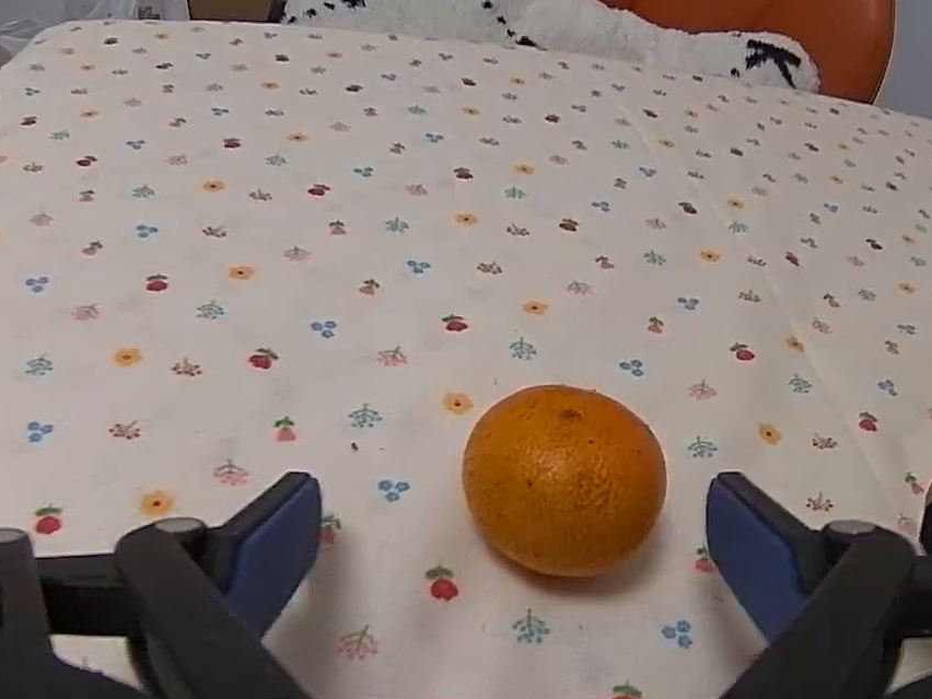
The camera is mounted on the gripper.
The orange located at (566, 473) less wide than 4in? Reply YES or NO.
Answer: YES
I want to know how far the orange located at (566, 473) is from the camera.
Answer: Roughly 16cm from the viewpoint.
